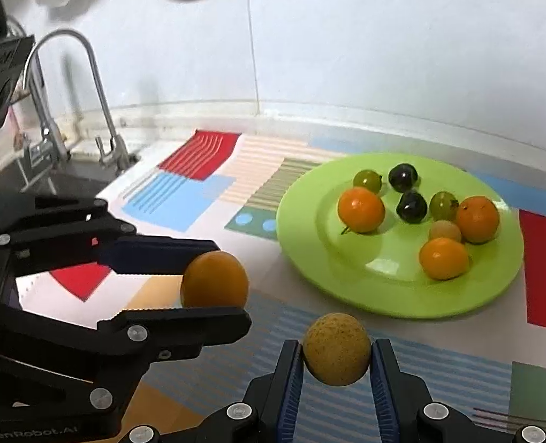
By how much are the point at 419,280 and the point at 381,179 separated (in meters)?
0.116

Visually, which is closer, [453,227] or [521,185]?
[453,227]

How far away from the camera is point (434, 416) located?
2.45 inches

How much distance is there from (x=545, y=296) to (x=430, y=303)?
11.2 cm

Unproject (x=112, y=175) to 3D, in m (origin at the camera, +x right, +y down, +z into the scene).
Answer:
(-0.269, -0.082, 0.500)

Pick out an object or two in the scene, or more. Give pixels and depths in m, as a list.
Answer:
- speckled yellow fruit [337,356]: 0.100 m

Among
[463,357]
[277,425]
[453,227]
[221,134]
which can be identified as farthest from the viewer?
[221,134]

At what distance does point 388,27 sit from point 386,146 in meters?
0.139

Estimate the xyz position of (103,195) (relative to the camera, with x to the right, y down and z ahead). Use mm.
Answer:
(-238, -41, 417)

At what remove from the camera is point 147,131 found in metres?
0.545

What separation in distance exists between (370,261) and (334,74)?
0.750 feet

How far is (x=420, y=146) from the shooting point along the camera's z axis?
0.335m

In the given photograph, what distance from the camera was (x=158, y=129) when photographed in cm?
53.0

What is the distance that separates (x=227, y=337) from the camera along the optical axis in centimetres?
12.6

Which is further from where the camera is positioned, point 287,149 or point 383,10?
point 287,149

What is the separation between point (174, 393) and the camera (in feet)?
0.618

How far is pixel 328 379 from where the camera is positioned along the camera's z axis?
10.2 centimetres

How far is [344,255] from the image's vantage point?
25.7cm
